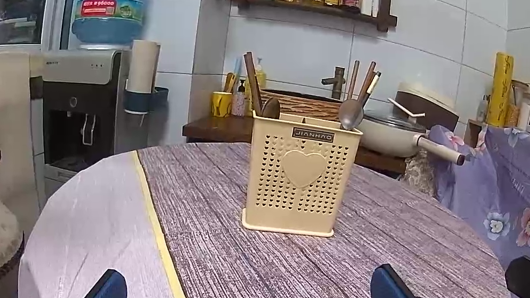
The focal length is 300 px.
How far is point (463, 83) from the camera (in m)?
1.18
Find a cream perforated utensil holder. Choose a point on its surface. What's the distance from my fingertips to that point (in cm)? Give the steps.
Where the fingertips would meet: pixel (247, 261), depth ≈ 13.1 cm
Cream perforated utensil holder: pixel (300, 157), depth ≈ 37.3 cm
Forward = object depth - fingertip depth = 37.3 - 13.1 = 24.2 cm
Right of the fingertips ≈ 6.6 cm
Down from the fingertips ≈ -6.6 cm
Distance = sqrt(forward^2 + right^2 + down^2) = sqrt(24.2^2 + 6.6^2 + (-6.6)^2) = 25.9 cm
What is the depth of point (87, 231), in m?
0.34
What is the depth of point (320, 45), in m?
1.27
